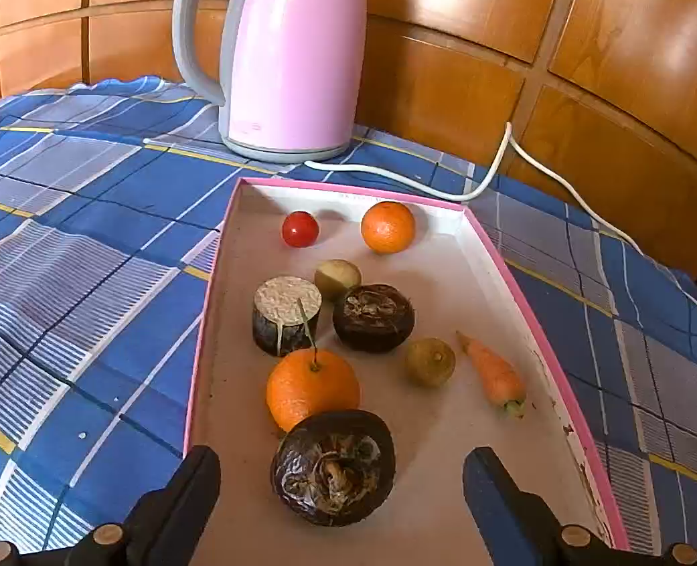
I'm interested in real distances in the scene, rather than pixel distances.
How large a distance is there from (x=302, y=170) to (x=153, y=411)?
27.9 centimetres

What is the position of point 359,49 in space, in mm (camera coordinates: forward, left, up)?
(368, -12, 238)

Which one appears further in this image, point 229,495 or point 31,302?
point 31,302

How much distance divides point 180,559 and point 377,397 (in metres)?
0.145

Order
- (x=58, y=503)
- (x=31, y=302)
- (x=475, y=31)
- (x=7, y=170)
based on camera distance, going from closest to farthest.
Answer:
(x=58, y=503), (x=31, y=302), (x=7, y=170), (x=475, y=31)

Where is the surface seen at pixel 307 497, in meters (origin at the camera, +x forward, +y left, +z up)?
(0.135, 0.015, -0.078)

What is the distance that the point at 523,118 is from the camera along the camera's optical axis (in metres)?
0.482

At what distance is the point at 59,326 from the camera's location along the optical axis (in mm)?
197

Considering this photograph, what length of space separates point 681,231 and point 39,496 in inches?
29.15

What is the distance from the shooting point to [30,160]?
0.365 m

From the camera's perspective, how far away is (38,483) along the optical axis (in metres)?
0.128

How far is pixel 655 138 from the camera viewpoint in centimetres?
41.9

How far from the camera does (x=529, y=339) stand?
0.234 m

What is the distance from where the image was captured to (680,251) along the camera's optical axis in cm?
47.9

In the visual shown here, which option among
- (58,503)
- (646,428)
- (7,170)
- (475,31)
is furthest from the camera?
(475,31)

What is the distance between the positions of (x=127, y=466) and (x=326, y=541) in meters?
0.092

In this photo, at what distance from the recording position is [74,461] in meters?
0.140

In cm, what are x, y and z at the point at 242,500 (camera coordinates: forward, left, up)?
(14.8, 4.4, -8.9)

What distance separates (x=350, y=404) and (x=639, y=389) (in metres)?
0.263

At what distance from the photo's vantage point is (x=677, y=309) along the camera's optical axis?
36.6 centimetres

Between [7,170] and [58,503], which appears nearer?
[58,503]

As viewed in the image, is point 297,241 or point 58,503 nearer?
point 58,503

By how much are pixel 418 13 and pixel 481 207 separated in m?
0.273
